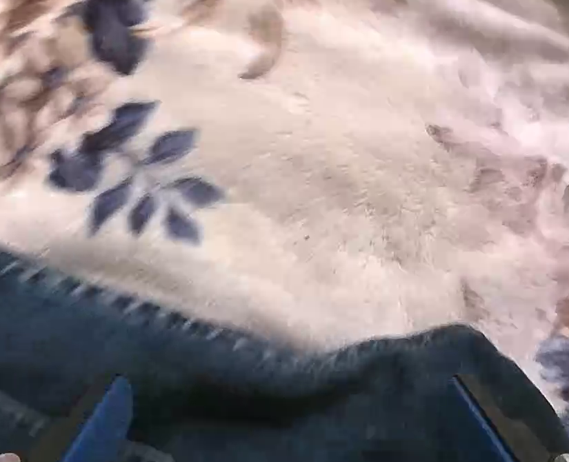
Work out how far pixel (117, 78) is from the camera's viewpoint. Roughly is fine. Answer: 0.15 metres
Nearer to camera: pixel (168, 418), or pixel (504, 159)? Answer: Pixel (168, 418)
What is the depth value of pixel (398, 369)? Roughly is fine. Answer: 0.14 metres
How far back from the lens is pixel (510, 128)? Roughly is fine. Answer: 0.18 metres
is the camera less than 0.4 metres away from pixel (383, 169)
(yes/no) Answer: Yes
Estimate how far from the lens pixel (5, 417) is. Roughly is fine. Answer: 0.11 metres
